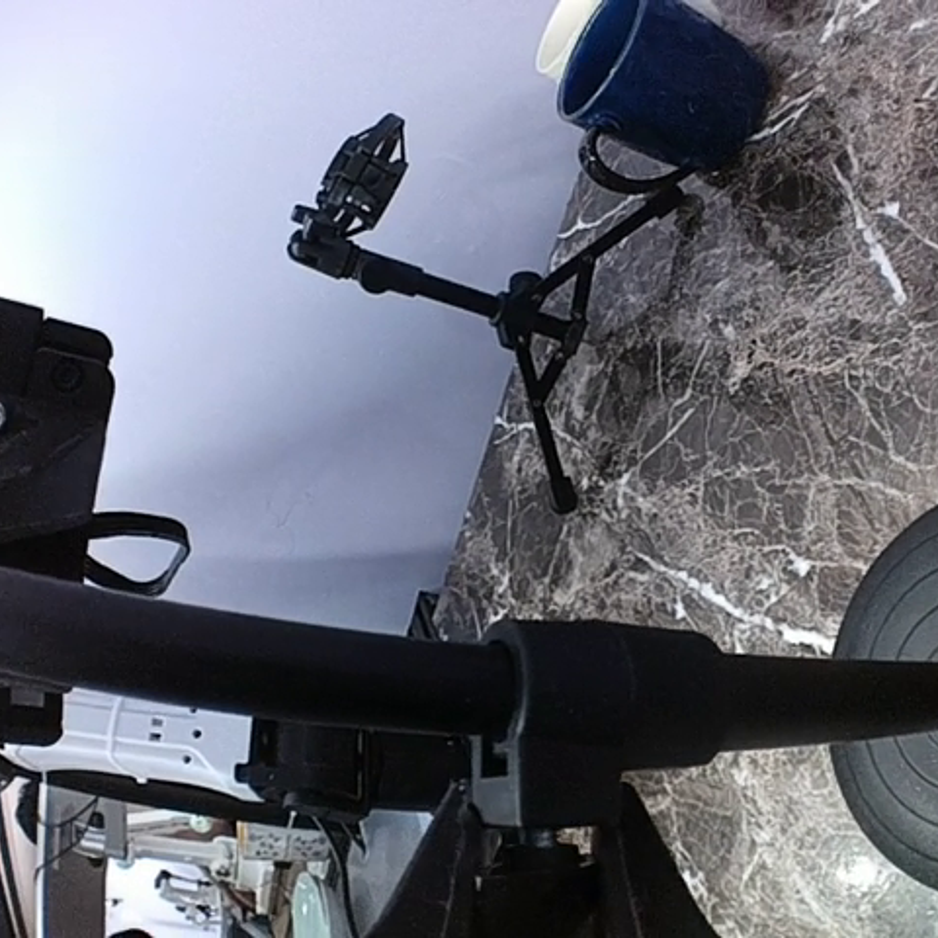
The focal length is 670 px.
1. Which direction, left or right, do you sweep the blue mug at (x=659, y=79) to get it farther from the gripper, as the camera sees it?
right
2. Would the centre of the photo get closer to the blue mug at (x=659, y=79) if the blue mug at (x=659, y=79) were nudged slightly leftward?
yes
3. From the wrist camera's view, which side of the small tripod at (x=364, y=176) faces toward the gripper: left or right?
right
